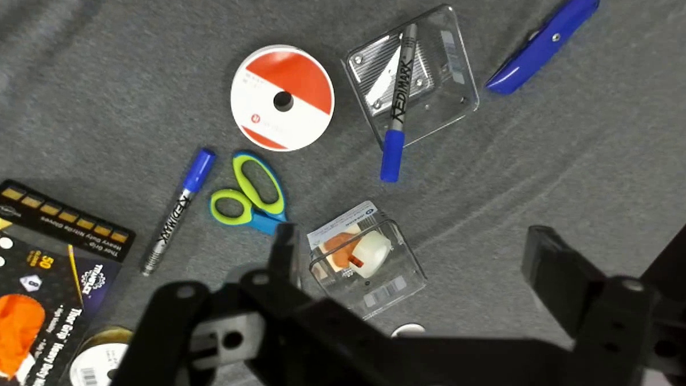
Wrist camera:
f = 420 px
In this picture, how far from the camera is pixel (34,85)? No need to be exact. 38 centimeters
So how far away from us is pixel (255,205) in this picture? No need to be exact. 48 centimeters
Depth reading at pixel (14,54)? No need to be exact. 37 centimeters
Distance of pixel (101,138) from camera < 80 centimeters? Yes
